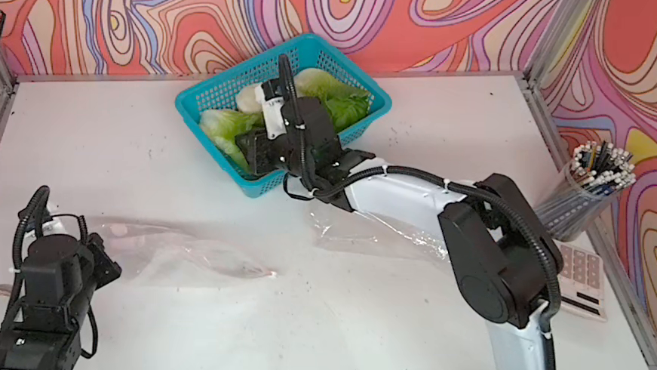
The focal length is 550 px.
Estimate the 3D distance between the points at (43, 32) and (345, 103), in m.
0.648
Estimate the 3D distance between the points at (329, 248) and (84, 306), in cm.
43.5
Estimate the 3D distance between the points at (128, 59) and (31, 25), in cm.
21.0
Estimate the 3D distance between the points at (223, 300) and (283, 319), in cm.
10.2
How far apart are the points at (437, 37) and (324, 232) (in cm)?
53.5
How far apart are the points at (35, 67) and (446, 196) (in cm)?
96.9
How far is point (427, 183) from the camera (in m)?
0.635
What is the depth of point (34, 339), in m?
0.598
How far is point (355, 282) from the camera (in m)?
0.929
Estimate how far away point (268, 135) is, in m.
0.871
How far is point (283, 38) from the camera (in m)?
1.196
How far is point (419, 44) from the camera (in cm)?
120.5
